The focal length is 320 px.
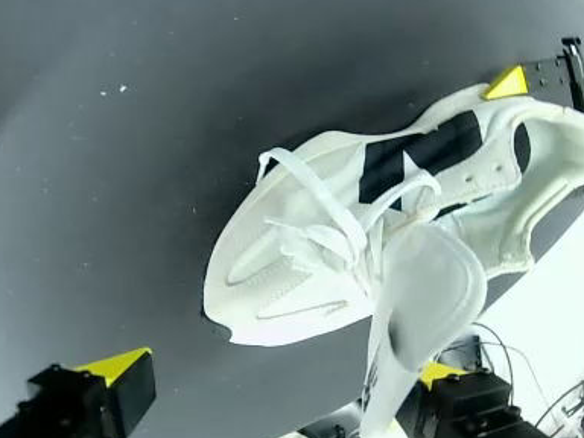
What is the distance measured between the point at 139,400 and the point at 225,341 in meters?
0.160

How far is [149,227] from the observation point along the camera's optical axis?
0.208 m

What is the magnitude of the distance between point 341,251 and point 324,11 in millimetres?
166

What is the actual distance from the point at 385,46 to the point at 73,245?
0.898 ft

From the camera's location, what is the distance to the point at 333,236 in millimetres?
149

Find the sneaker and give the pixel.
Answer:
[380, 238]

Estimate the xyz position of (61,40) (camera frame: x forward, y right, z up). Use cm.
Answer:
(15.9, -16.1, 13.4)

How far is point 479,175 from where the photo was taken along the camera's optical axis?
0.135 m

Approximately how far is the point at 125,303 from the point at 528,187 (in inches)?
12.42

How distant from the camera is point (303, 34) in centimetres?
19.2

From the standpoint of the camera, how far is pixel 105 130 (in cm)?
18.5

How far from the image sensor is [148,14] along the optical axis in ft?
0.555

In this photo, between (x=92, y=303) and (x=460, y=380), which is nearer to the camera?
(x=460, y=380)

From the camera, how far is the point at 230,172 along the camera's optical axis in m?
0.209

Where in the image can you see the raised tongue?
(418, 298)

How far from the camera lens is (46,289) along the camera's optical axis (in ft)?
0.665

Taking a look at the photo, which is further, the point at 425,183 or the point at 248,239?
the point at 248,239

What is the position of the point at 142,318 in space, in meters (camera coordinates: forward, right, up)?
(0.224, -0.118, -0.078)
